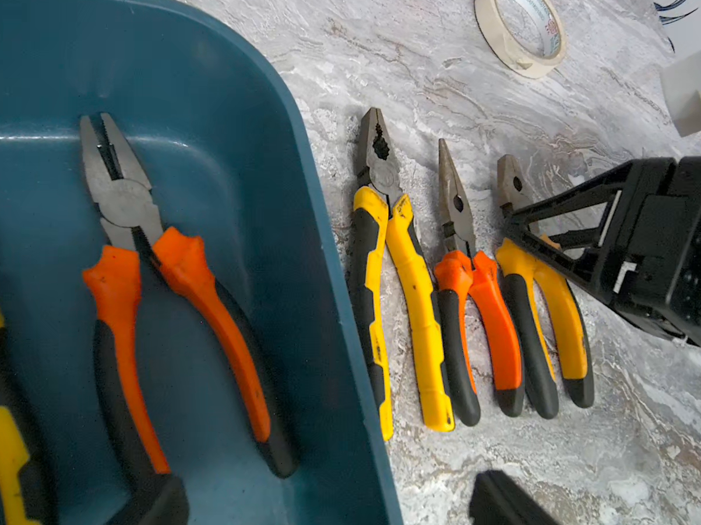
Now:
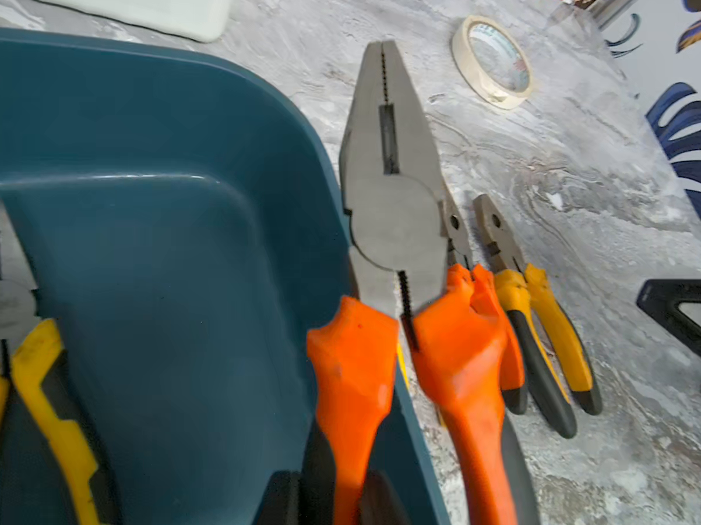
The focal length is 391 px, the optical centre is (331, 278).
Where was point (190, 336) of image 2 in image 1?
[148, 318]
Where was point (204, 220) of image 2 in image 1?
[173, 190]
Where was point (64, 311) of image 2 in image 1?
[7, 285]
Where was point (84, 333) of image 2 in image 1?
[30, 310]
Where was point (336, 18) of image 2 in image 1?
out of view
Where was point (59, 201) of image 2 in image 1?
[8, 163]
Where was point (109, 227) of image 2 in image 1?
[64, 194]
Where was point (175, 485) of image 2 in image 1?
[122, 476]
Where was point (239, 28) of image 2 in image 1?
out of view
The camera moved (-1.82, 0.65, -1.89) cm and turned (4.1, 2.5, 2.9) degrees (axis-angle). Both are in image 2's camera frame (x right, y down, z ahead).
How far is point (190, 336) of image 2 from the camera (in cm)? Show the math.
In image 1: (148, 318)
Lens distortion: small
Corrected for the turn = (148, 318) rotated by (-4.1, -2.5, -2.9) degrees = (128, 358)
Parallax in x = 128 − 190 = -62 px
Pixels from centre = 128 − 331 = -203 px
Depth = (focal length × move right − pixels from centre × move ahead) ÷ parallax = (391 × (-1.82) − (-203) × (-1.89)) ÷ (-62) = (-711.62 − 383.67) ÷ (-62) = -1095.29 ÷ (-62) = 17.7 cm
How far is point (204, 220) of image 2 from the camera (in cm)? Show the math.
In image 1: (173, 190)
Lens distortion: small
Corrected for the turn = (173, 190) rotated by (-4.1, -2.5, -2.9) degrees = (151, 226)
Parallax in x = 151 − 204 = -53 px
Pixels from centre = 151 − 331 = -180 px
Depth = (focal length × move right − pixels from centre × move ahead) ÷ parallax = (391 × (-1.82) − (-180) × (-1.89)) ÷ (-53) = (-711.62 − 340.2) ÷ (-53) = -1051.82 ÷ (-53) = 19.8 cm
